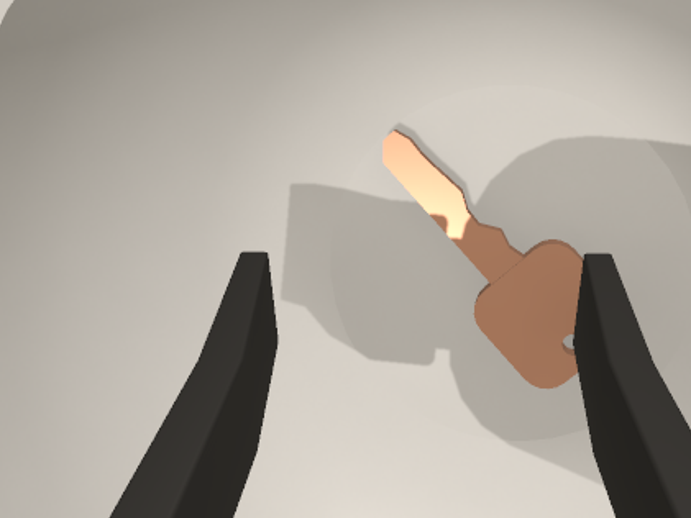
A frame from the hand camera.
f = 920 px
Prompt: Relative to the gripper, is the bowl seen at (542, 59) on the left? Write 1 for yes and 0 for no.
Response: 0

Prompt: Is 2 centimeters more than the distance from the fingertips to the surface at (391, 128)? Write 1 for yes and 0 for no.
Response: 0

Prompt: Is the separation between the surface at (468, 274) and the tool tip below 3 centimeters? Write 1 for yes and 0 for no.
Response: 1

